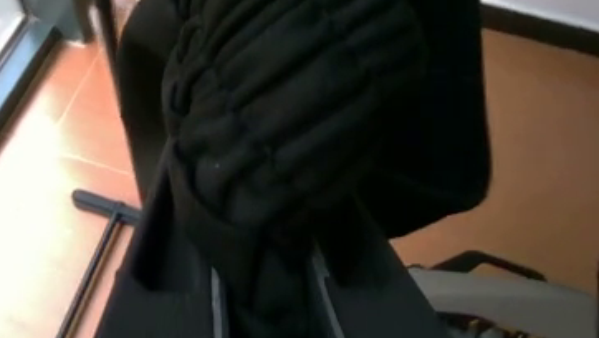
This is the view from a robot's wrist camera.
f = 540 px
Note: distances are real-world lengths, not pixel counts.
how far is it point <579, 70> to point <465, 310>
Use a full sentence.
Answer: distance from point <579, 70> to point <465, 310> is roughly 98 cm
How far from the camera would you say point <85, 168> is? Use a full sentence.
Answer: Point <85, 168> is at a depth of 127 cm.
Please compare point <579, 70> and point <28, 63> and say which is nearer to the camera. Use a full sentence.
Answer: Of point <579, 70> and point <28, 63>, the camera is closer to point <28, 63>.
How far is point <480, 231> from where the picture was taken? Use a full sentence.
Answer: The camera is separated from point <480, 231> by 143 cm.
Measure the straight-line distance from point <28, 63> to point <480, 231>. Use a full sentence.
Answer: Point <480, 231> lies at a distance from point <28, 63> of about 124 cm.
